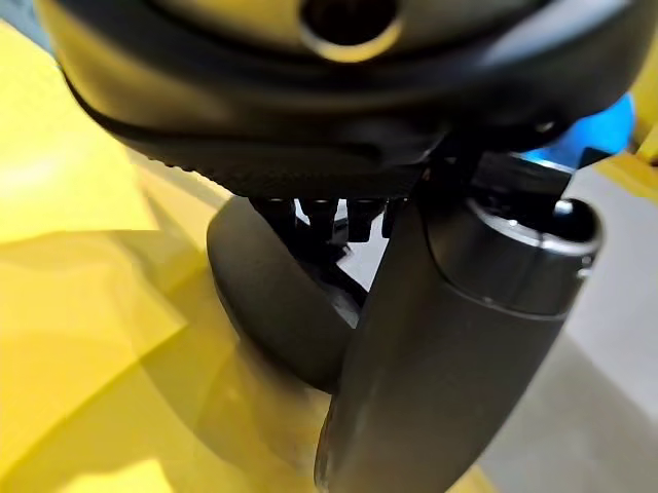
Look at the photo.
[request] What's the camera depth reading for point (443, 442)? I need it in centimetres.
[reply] 7.5
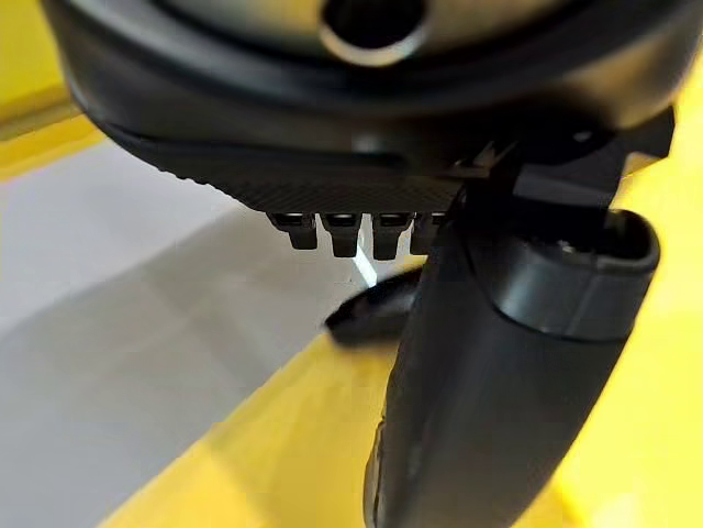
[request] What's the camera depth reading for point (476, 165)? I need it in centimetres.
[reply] 6.0
